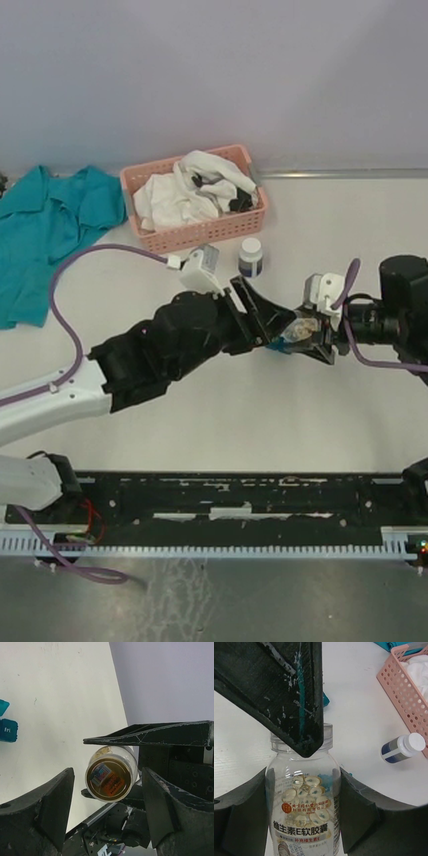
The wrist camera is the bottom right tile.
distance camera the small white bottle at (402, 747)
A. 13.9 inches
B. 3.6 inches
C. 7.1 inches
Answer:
A. 13.9 inches
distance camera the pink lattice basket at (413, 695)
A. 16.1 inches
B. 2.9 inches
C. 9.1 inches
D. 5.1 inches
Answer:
A. 16.1 inches
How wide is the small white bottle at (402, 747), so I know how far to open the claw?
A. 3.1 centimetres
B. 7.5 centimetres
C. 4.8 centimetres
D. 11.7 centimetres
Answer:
C. 4.8 centimetres
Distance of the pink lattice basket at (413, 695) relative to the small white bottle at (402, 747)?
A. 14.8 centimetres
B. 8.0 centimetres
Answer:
A. 14.8 centimetres
